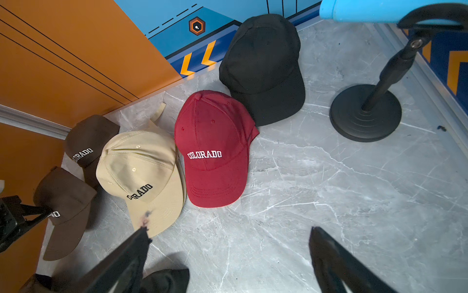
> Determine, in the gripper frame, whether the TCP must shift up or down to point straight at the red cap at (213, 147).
down
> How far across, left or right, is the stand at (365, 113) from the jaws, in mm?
right: 262 mm
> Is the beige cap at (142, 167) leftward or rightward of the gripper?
left
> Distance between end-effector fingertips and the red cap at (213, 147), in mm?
about 248 mm
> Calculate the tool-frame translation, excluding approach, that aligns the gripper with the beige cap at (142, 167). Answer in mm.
left: 206 mm; down: 132 mm
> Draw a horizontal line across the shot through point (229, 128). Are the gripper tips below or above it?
below
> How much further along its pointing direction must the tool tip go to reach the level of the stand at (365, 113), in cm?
about 24.8 cm
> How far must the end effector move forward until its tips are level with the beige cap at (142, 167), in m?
about 0.258 m
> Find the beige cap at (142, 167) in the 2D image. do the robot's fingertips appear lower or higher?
lower
